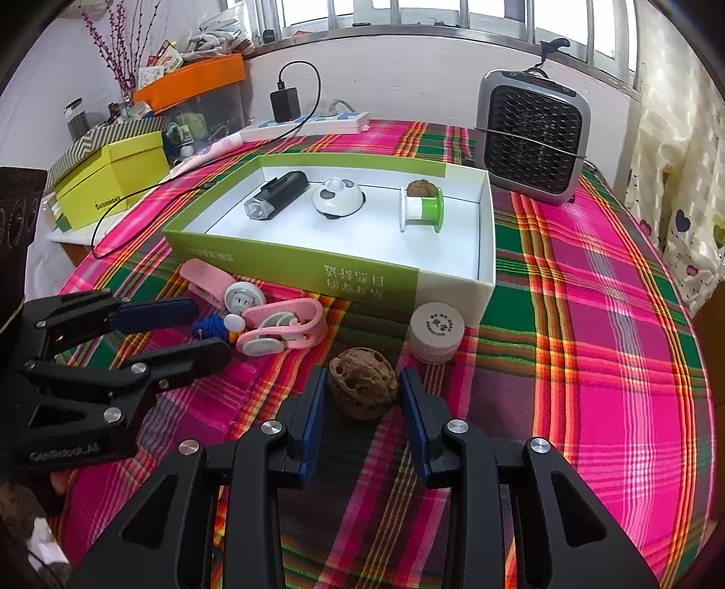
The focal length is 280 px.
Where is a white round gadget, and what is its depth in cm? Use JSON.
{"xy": [338, 197], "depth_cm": 21.4}
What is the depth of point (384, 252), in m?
0.191
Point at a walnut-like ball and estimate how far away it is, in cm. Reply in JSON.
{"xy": [361, 379], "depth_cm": 10.4}
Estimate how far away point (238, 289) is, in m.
0.145
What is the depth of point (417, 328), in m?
0.128
